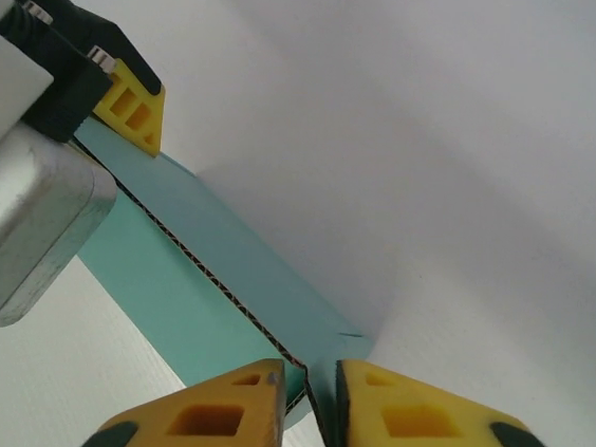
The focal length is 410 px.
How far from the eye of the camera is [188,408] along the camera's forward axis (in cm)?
7.1

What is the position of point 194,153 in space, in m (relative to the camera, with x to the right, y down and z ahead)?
(-0.067, -0.045, 0.271)

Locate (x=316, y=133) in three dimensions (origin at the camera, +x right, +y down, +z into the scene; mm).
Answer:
(11, -54, 249)

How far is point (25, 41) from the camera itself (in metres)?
0.078

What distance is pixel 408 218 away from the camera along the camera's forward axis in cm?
22.2

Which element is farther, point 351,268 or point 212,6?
point 212,6

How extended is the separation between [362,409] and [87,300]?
0.249 m

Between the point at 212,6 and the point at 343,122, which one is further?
the point at 212,6

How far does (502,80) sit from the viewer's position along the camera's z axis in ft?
0.734

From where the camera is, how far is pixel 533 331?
0.193m

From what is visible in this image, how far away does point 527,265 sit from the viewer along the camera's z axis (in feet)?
0.657

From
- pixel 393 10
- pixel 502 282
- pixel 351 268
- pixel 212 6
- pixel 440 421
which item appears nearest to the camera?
pixel 440 421

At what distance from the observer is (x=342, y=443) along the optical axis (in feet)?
0.267

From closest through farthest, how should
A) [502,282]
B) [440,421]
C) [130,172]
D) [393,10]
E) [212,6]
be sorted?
[440,421]
[130,172]
[502,282]
[393,10]
[212,6]

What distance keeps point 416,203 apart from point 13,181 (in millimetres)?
187

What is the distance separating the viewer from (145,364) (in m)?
0.247

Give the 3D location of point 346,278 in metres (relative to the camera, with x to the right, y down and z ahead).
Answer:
(0.026, 0.030, 0.225)

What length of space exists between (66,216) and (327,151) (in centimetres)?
17.3

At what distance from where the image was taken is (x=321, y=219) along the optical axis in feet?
0.775

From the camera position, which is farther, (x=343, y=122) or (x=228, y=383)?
(x=343, y=122)

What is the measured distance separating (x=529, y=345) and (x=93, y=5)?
1.256 ft

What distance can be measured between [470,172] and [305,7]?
154mm

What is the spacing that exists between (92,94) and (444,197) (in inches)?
7.10
